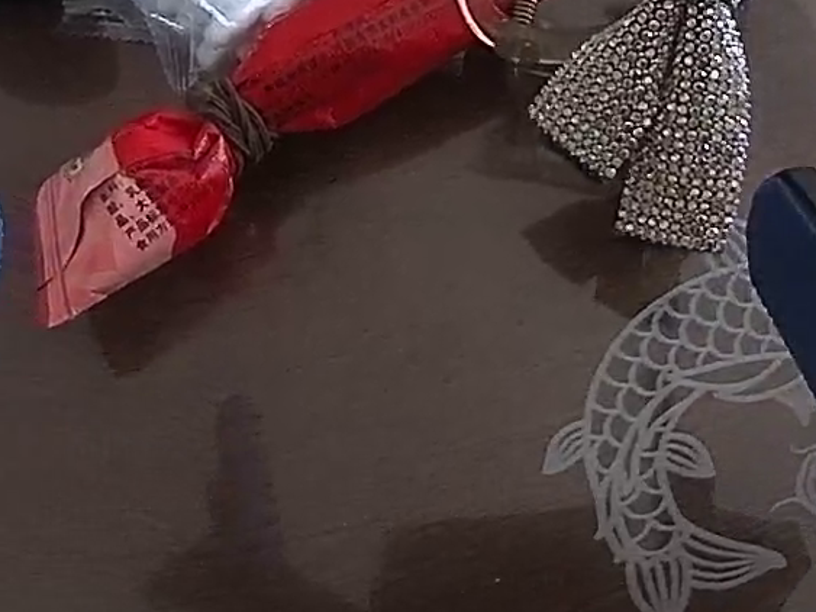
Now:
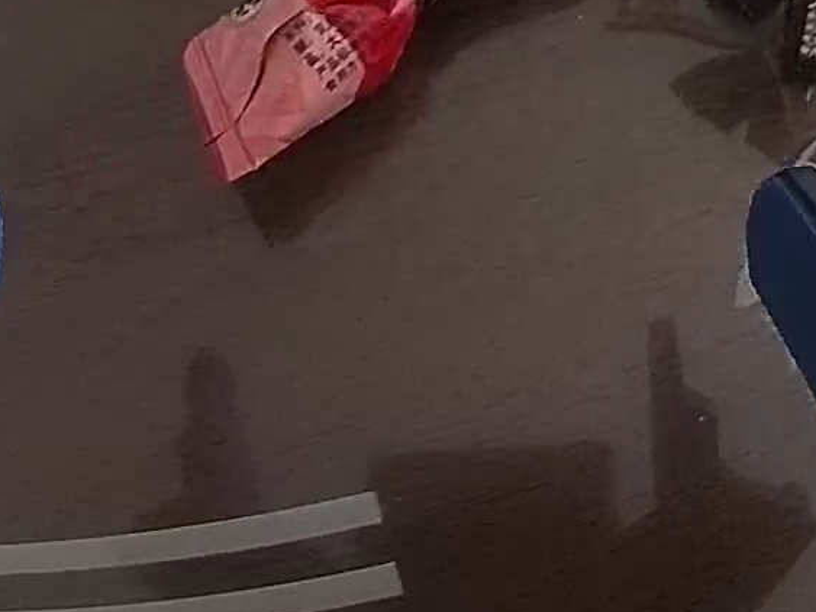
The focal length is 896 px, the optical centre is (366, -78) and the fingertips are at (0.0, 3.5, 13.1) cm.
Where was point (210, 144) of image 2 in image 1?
[42, 289]
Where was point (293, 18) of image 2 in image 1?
[107, 180]
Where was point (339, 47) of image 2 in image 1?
[147, 210]
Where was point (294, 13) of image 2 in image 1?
[109, 175]
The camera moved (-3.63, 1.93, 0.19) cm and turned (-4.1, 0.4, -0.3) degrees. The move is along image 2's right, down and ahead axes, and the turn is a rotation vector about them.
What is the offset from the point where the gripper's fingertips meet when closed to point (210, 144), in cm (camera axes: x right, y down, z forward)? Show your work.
Match in image 1: (42, 289)
Lens distortion: too large to triangulate
Estimated depth ~ 15.8 cm
Right of the camera = (x - centre x) * depth / focal length = (210 - 366) * 15.8 / 896 = -2.8 cm
Down from the camera = (y - centre y) * depth / focal length = (144 - (-78)) * 15.8 / 896 = 3.9 cm
From the fingertips = (right, down, depth) - fingertips = (-2.8, 3.9, 15.8) - (0.0, 3.5, 13.1) = (-2.8, 0.4, 2.7) cm
Between the fingers? no
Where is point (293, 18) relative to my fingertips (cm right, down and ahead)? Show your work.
Match in image 1: (107, 180)
Lens distortion: too large to triangulate
Estimated depth ~ 15.7 cm
Right of the camera = (x - centre x) * depth / focal length = (293 - 366) * 15.7 / 896 = -1.3 cm
Down from the camera = (y - centre y) * depth / focal length = (18 - (-78)) * 15.7 / 896 = 1.7 cm
From the fingertips = (right, down, depth) - fingertips = (-1.3, 1.7, 15.7) - (0.0, 3.5, 13.1) = (-1.3, -1.8, 2.6) cm
Between the fingers? no
